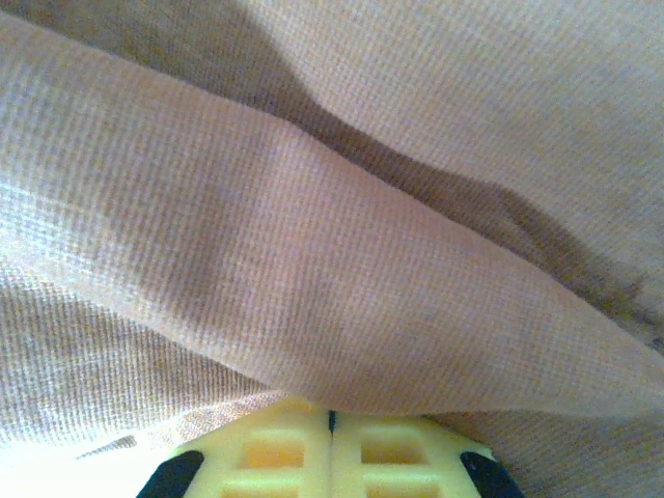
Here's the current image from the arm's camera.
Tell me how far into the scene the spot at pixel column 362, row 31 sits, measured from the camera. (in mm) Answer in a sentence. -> The camera is separated from the spot at pixel column 362, row 31 by 65 mm.
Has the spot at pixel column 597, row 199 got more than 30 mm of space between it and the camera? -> Yes.
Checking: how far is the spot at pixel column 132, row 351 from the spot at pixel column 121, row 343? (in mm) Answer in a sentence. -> The spot at pixel column 121, row 343 lies at a distance from the spot at pixel column 132, row 351 of about 2 mm.
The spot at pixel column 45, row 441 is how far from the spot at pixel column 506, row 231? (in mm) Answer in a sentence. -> The Euclidean distance from the spot at pixel column 506, row 231 to the spot at pixel column 45, row 441 measures 87 mm.
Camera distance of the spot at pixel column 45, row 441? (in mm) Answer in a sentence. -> The range from the camera to the spot at pixel column 45, row 441 is 69 mm.
